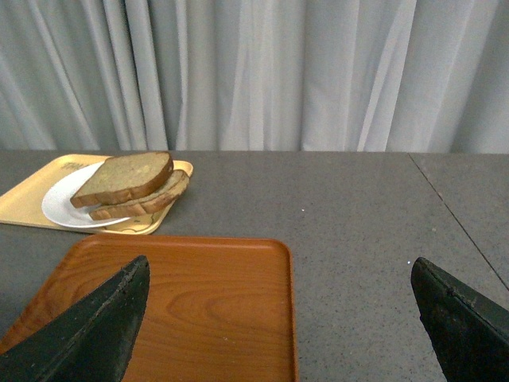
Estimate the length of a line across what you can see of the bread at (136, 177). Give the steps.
Physical span ≈ 13.1 cm
Edges: (83, 185), (170, 172)
Span in pixels = sqrt((170 - 83)^2 + (185 - 172)^2) = 88 px
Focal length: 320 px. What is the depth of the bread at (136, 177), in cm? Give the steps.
Distance = focal length * physical span / span in pixels = 320 * 13.1 / 88 = 47.6 cm
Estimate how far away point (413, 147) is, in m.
0.667
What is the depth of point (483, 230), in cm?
47.4
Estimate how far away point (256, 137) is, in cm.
68.3
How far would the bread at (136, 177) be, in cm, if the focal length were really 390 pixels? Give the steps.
Distance = focal length * physical span / span in pixels = 390 * 13.1 / 88 = 58.1 cm
